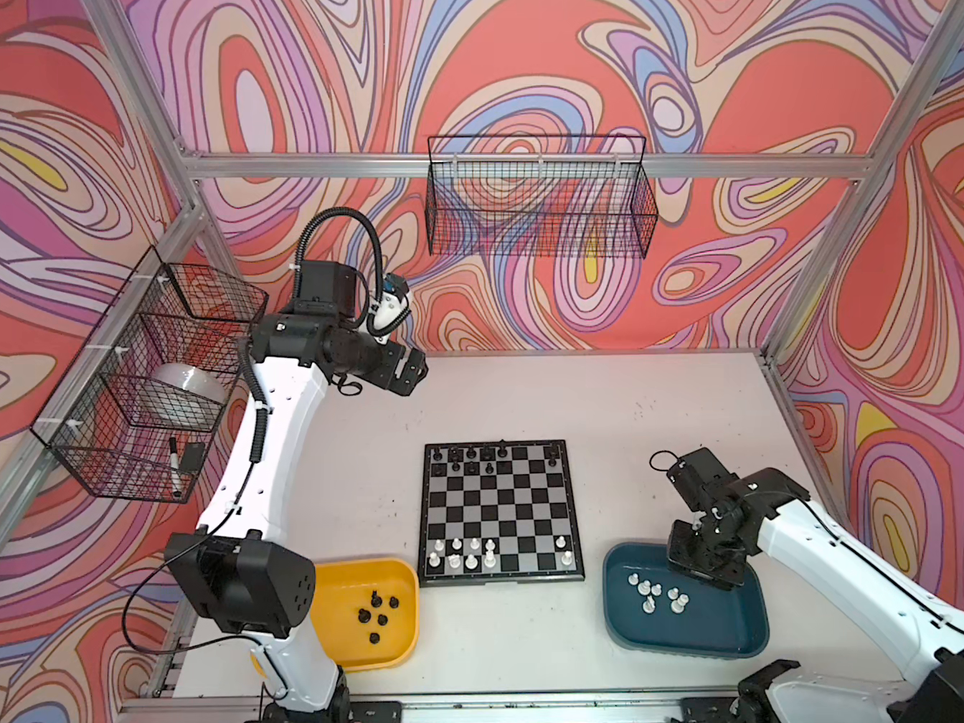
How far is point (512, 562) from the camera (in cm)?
89.7
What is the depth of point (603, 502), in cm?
99.3
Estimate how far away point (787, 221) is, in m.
1.031
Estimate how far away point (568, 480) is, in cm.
100.4
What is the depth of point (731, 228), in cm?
105.2
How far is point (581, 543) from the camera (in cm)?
92.7
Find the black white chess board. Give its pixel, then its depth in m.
(493, 512), 0.956 m
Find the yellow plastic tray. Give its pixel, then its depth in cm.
(365, 616), 84.2 cm
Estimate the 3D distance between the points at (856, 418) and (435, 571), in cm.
82.9
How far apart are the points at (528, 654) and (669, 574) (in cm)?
26.4
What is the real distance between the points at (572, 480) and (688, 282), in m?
0.511
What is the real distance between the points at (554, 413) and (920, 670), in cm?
76.4
